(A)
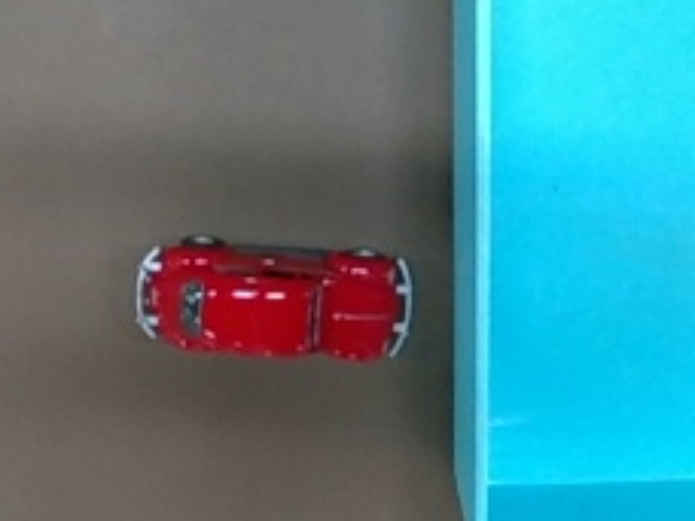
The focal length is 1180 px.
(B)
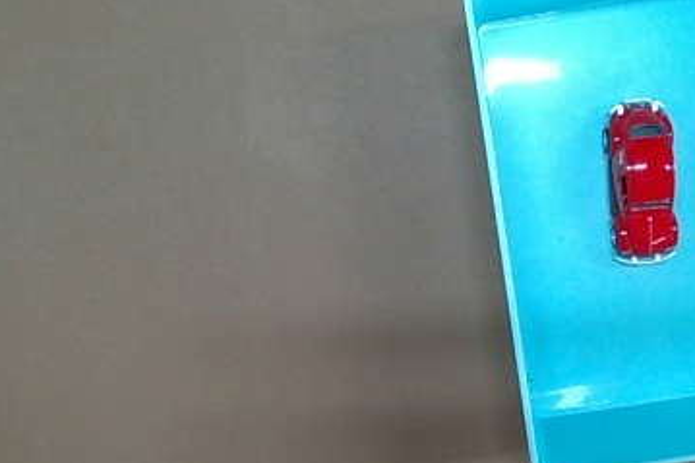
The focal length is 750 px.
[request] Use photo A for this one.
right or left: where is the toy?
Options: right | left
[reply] left
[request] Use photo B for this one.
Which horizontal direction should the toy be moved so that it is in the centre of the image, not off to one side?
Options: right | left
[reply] left
